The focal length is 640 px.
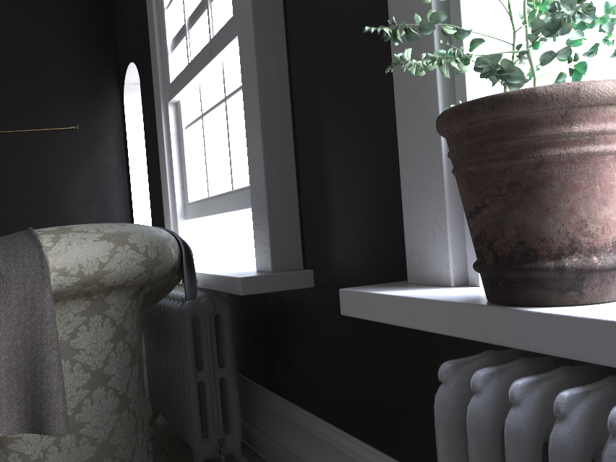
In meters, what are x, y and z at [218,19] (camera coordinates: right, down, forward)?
(-0.41, -0.98, 3.00)

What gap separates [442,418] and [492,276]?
0.85ft

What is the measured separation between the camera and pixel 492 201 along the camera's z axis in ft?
3.47

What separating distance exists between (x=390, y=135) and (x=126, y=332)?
1.12m

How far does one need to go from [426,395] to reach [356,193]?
0.68 m

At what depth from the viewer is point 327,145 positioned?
7.44 feet

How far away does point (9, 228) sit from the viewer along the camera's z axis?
5.61 m

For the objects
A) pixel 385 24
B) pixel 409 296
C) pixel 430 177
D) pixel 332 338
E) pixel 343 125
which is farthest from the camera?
pixel 332 338

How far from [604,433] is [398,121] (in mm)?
928

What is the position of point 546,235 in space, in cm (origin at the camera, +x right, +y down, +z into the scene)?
(38, 1, 101)

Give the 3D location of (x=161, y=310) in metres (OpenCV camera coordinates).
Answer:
(-0.74, 0.40, 3.22)

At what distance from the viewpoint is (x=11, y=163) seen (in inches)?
222

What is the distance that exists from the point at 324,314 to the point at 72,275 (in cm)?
95

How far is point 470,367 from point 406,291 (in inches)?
13.0

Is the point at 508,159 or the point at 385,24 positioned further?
the point at 385,24

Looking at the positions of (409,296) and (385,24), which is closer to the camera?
(409,296)

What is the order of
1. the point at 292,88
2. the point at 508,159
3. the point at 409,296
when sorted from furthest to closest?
1. the point at 292,88
2. the point at 409,296
3. the point at 508,159

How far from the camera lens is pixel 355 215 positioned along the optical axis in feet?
6.95

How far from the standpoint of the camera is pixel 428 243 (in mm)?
1519

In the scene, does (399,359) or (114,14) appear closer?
(399,359)

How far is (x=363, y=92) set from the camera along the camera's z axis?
202 centimetres

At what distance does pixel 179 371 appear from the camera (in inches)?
114

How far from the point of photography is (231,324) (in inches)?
114
